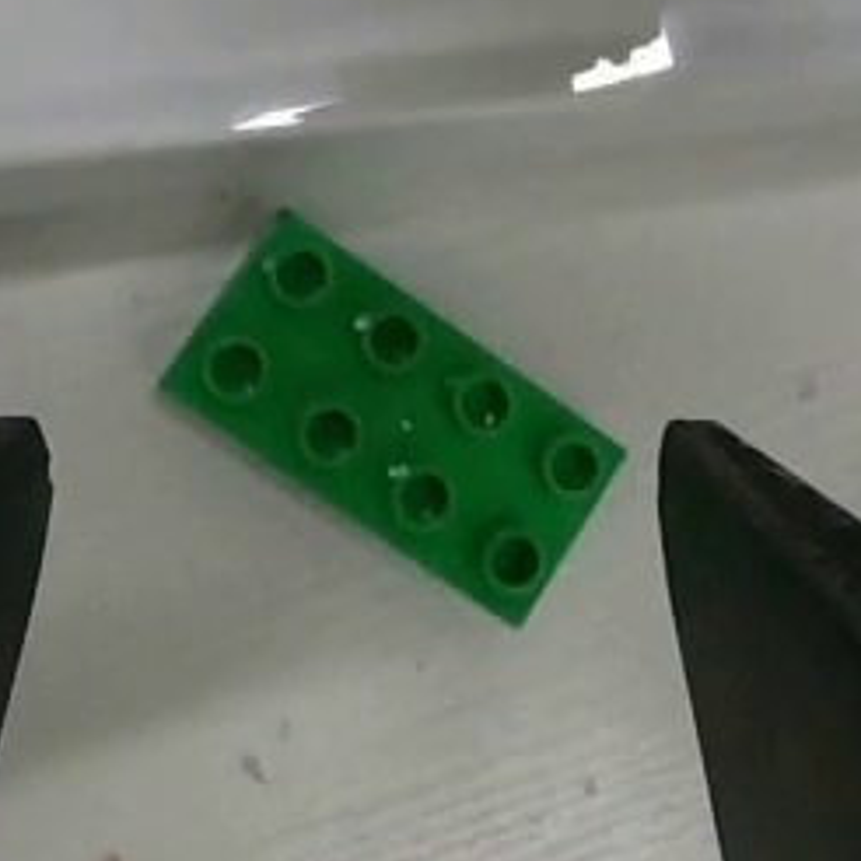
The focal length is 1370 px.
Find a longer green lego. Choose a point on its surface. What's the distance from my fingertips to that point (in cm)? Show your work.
Where the fingertips would meet: pixel (371, 449), depth ≈ 14.9 cm
Longer green lego: pixel (320, 365), depth ≈ 19.4 cm
Ahead = object depth − fingertip depth = 19.4 − 14.9 = 4.5 cm
Right of the fingertips ≈ -0.9 cm
Down from the fingertips ≈ -0.7 cm
Straight-line distance = √(ahead² + right² + down²) = √(4.5² + (-0.9)² + (-0.7)²) = 4.6 cm
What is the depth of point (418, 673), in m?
0.204
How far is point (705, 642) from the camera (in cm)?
13.5
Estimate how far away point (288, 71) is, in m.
0.206
